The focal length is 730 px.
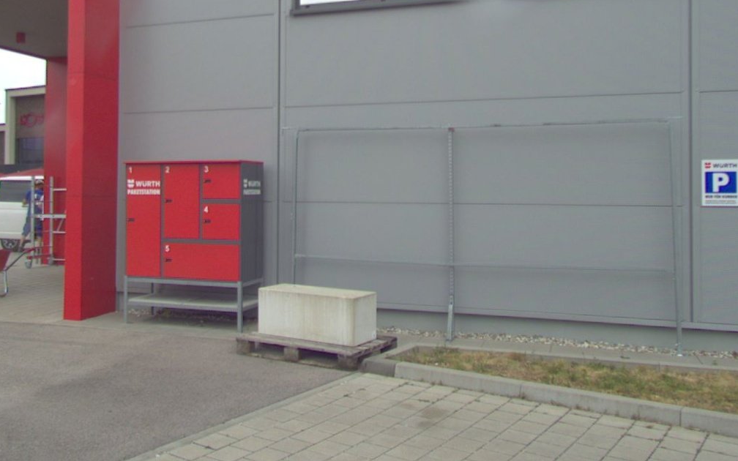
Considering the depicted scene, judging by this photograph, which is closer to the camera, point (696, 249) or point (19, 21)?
point (696, 249)

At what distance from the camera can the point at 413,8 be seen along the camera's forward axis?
286 inches

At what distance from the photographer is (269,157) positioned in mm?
7770

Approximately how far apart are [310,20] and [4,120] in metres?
53.3

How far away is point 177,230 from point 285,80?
1918mm

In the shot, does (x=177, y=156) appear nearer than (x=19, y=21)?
Yes

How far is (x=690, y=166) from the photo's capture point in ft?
22.1

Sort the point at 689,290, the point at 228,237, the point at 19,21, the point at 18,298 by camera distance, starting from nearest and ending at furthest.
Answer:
the point at 689,290 < the point at 228,237 < the point at 18,298 < the point at 19,21

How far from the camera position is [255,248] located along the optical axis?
25.4 ft

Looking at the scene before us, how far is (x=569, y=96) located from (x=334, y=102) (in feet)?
7.55

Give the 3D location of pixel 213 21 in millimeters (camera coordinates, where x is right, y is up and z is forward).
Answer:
(-1733, 2257, 7867)

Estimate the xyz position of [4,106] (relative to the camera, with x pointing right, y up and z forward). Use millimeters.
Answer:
(-27849, 9097, 52917)

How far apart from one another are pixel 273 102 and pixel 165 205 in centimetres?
157

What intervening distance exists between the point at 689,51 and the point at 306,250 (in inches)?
159

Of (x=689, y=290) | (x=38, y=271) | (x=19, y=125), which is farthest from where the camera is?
(x=19, y=125)

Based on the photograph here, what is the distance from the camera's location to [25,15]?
10.2 meters

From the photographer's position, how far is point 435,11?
722 centimetres

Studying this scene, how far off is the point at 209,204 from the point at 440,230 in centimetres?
232

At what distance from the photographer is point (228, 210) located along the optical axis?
23.7 feet

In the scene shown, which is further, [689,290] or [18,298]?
[18,298]

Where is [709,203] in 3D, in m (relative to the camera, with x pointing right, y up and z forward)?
(2.96, 0.25, 6.71)

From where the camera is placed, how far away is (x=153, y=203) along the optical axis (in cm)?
745

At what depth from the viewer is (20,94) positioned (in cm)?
5228
